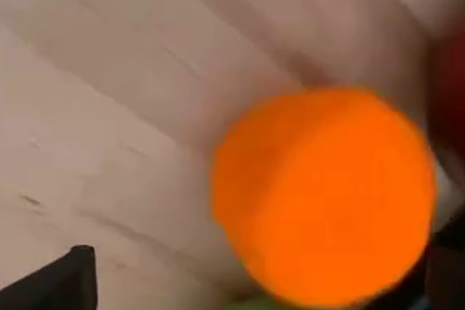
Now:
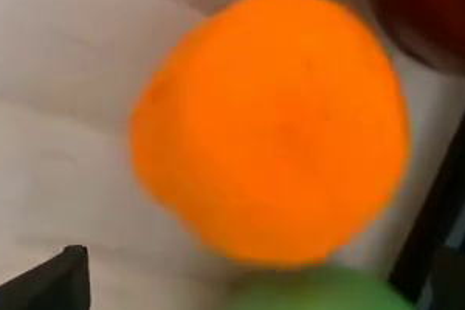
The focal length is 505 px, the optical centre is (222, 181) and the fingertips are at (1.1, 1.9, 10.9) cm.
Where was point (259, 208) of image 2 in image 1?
[306, 262]
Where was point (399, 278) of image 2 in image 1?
out of view
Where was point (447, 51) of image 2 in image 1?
out of view
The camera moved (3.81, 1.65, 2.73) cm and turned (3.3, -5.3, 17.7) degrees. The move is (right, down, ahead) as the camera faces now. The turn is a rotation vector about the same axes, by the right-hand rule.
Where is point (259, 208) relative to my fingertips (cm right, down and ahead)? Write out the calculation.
Match in image 1: (306, 262)
Lens distortion: small
Without the rotation = (306, 262) rotated by (-3.3, 5.3, -17.7) degrees = (381, 256)
Disparity in x = 381 - 259 = 122 px
Pixels from centre = 381 - 222 = 159 px
Depth = (focal length * move right - pixels from centre * move ahead) / disparity = (505 * 3.81 - 159 * 2.73) / 122 = (1924.05 - 434.07) / 122 = 1489.98 / 122 = 12.2 cm
Right of the camera = (x - centre x) * depth / focal length = (259 - 222) * 12.2 / 505 = 0.9 cm
Down from the camera = (y - centre y) * depth / focal length = (208 - 181) * 12.2 / 505 = 0.7 cm
From the fingertips = (right, down, depth) - fingertips = (0.9, 0.7, 12.2) - (1.1, 1.9, 10.9) = (-0.2, -1.2, 1.3) cm
Would the fingertips close on that exact spot? no
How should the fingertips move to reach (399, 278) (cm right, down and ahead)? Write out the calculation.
Match in image 1: out of view, so can't triangulate
Depth: about 20.5 cm
Right of the camera = (x - centre x) * depth / focal length = (399 - 222) * 20.5 / 505 = 7.2 cm
Down from the camera = (y - centre y) * depth / focal length = (278 - 181) * 20.5 / 505 = 3.9 cm
From the fingertips = (right, down, depth) - fingertips = (7.2, 3.9, 20.5) - (1.1, 1.9, 10.9) = (6.1, 2.0, 9.6) cm
Would the fingertips close on that exact spot? no
